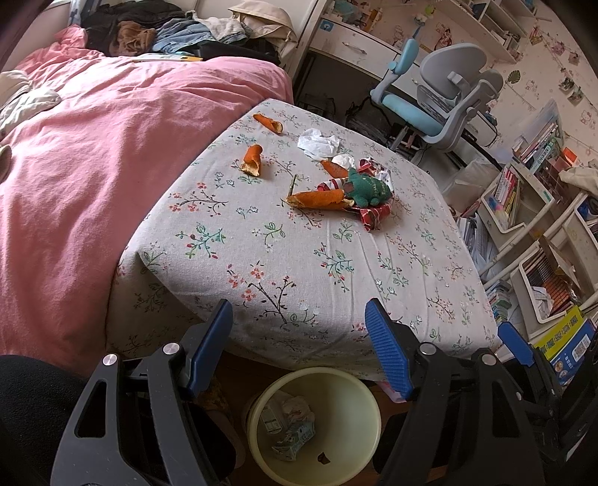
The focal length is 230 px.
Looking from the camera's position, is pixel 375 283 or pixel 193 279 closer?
pixel 193 279

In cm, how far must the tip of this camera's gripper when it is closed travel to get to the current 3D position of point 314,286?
7.0

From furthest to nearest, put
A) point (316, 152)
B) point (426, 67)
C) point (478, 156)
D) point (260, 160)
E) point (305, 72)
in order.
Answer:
point (305, 72), point (478, 156), point (426, 67), point (316, 152), point (260, 160)

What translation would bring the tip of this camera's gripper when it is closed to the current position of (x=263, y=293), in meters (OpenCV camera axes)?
(-0.027, 0.005, 0.048)

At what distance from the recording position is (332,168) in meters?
0.334

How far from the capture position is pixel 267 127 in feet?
1.218

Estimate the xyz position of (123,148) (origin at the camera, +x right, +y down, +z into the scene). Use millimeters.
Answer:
(-189, -103, 182)

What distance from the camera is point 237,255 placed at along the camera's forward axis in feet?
0.624

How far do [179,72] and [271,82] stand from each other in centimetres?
28.9

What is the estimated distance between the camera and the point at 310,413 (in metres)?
0.446

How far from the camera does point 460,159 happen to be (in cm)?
89.4

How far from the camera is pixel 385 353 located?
8.1cm

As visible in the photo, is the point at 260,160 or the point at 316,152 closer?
the point at 260,160

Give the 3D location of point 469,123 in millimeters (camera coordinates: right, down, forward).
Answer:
(1014, -704, 934)

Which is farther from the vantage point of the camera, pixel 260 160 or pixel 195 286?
pixel 260 160

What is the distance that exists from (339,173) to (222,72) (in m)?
0.358

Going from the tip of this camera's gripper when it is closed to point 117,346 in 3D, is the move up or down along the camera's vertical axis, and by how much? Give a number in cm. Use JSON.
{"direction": "down", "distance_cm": 7.7}

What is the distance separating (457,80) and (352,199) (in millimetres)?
767

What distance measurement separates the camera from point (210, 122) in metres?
0.301

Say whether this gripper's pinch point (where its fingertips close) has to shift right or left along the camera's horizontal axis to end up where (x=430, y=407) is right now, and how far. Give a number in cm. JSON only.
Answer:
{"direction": "right", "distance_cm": 3.5}

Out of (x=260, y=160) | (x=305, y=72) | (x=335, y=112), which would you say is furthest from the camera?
(x=335, y=112)

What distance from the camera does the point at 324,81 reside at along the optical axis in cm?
135.4

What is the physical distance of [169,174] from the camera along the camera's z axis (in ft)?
0.732

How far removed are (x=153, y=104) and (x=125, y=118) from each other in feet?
0.158

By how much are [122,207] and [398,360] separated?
0.781 ft

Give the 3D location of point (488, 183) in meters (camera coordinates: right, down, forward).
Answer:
(0.885, -0.279, 0.770)

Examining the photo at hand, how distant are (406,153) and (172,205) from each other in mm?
1543
